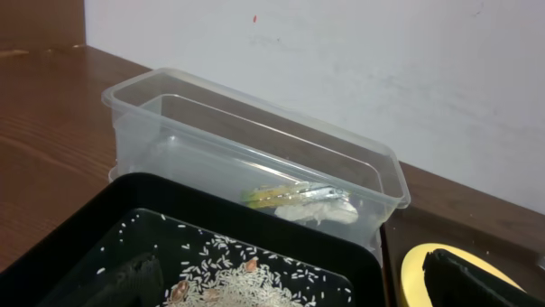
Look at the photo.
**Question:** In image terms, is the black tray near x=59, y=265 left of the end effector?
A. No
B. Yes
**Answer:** B

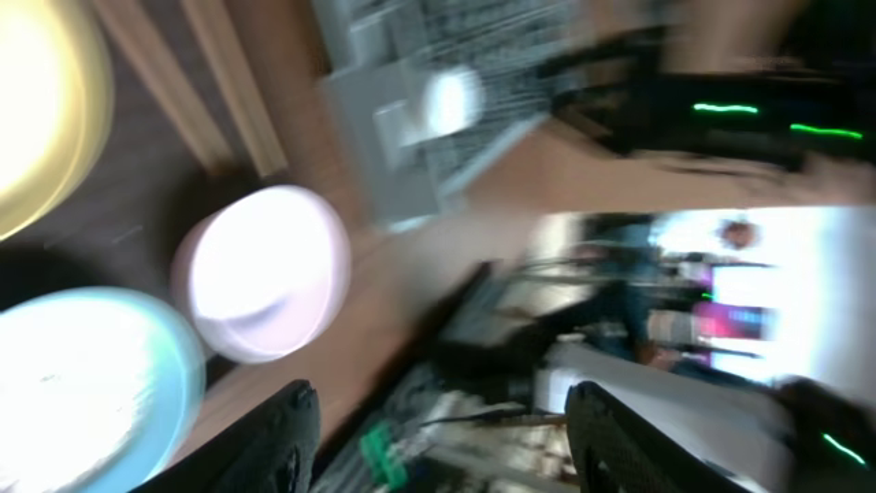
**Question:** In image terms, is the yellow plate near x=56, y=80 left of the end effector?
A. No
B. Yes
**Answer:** B

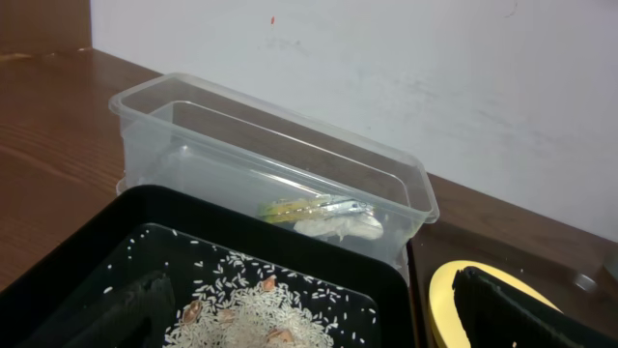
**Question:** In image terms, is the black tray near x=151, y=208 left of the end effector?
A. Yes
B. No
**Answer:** A

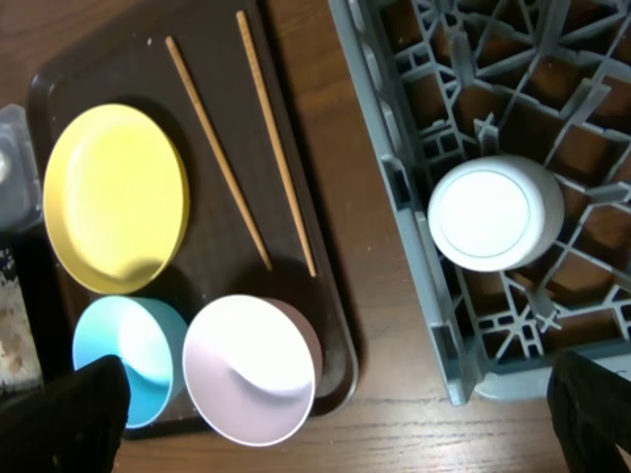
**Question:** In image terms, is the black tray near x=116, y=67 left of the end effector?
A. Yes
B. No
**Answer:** A

